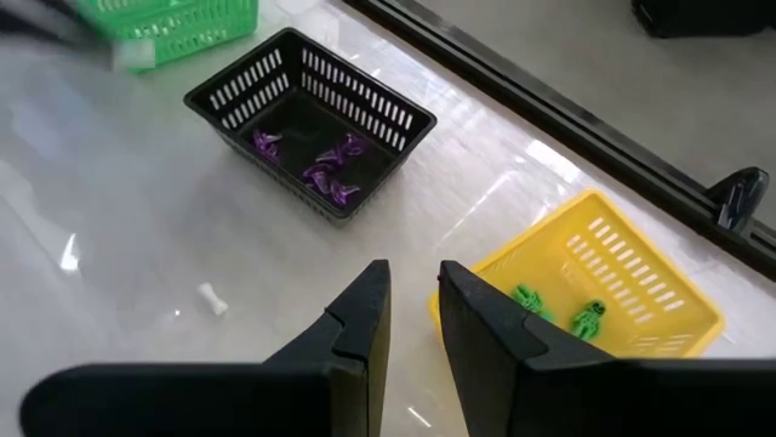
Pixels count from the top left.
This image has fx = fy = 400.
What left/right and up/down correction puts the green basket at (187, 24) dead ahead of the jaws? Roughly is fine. Just 187 millimeters left and 91 millimeters up.
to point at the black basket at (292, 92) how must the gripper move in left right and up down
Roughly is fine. Slide 96 millimeters left and 33 millimeters up.
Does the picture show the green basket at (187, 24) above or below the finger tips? In the picture, the green basket at (187, 24) is above the finger tips.
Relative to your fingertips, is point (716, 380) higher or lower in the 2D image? In the 2D image, point (716, 380) appears lower than the fingertips.
